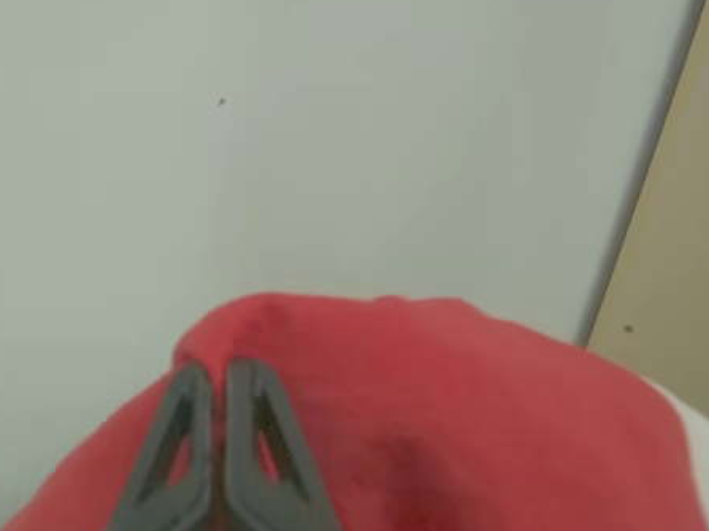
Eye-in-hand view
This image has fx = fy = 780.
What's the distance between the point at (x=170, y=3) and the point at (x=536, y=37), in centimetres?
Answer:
48.8 cm
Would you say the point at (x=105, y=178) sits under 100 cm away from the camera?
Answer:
Yes
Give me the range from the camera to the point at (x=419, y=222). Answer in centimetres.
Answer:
81.9 cm
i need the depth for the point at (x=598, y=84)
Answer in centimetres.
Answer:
103.5 cm
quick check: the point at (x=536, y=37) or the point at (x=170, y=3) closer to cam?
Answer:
The point at (x=170, y=3)
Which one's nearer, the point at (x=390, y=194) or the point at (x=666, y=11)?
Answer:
The point at (x=390, y=194)
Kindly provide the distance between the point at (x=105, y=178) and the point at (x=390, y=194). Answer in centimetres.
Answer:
33.0 cm
